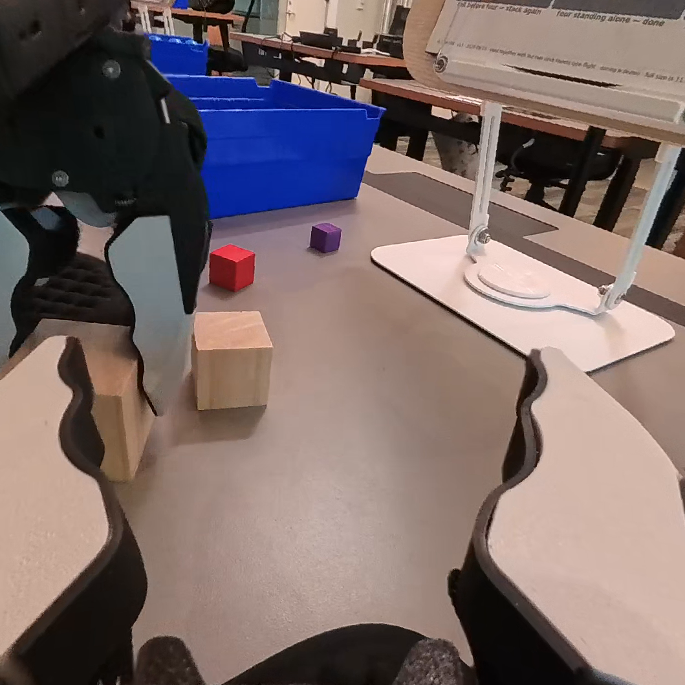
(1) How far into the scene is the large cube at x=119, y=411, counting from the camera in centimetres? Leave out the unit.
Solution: 20.3
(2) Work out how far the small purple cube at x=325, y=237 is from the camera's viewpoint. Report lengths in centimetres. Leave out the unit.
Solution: 48.4
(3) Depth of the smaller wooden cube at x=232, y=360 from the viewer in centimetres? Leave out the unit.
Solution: 26.2
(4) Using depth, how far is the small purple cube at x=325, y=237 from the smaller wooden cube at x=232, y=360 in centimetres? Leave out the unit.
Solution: 24.8
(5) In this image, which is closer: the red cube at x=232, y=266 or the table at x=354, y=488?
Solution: table
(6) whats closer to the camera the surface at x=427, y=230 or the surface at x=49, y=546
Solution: surface at x=49, y=546
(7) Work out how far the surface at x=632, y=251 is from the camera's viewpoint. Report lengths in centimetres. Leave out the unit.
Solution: 41.0
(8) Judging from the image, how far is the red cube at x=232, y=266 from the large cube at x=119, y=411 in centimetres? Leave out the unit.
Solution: 20.1
